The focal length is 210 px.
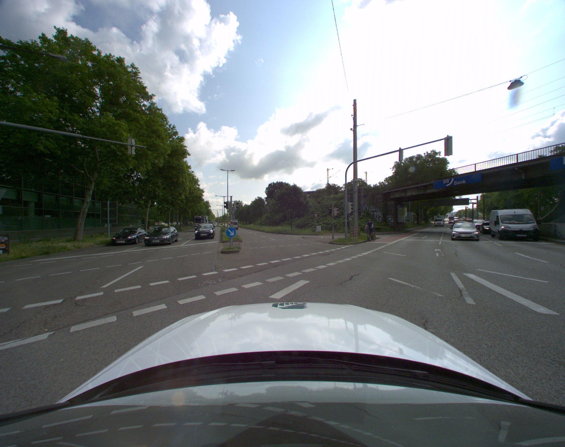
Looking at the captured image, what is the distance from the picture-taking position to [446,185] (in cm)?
2491

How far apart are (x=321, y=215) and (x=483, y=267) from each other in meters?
33.1

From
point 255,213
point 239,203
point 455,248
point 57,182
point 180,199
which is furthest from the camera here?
point 255,213

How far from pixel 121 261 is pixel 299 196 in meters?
30.9

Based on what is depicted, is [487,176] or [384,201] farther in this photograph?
[384,201]

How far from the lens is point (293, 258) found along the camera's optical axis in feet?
30.8

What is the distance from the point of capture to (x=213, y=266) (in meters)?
8.04

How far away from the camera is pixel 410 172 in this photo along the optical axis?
53.2 m

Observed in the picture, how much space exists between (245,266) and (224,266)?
0.86m

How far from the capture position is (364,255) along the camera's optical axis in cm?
979

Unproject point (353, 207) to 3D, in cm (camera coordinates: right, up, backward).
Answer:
(657, 146, -2069)

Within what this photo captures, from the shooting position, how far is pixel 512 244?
13.5m

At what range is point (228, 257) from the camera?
1004 centimetres

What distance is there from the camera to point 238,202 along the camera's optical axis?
16.5 m

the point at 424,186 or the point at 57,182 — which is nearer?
the point at 57,182

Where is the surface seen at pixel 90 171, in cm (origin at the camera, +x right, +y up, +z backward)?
(-1612, 411, -1735)

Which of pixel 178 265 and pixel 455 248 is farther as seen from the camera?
pixel 455 248

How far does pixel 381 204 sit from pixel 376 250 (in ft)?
85.7

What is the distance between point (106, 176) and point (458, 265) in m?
25.8

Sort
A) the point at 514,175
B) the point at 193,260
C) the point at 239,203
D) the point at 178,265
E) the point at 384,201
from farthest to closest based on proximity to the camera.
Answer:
the point at 384,201 → the point at 514,175 → the point at 239,203 → the point at 193,260 → the point at 178,265

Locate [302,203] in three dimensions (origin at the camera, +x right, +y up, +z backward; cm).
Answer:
(279, 324, -3708)

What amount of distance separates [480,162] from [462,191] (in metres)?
6.83

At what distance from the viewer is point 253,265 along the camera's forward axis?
312 inches
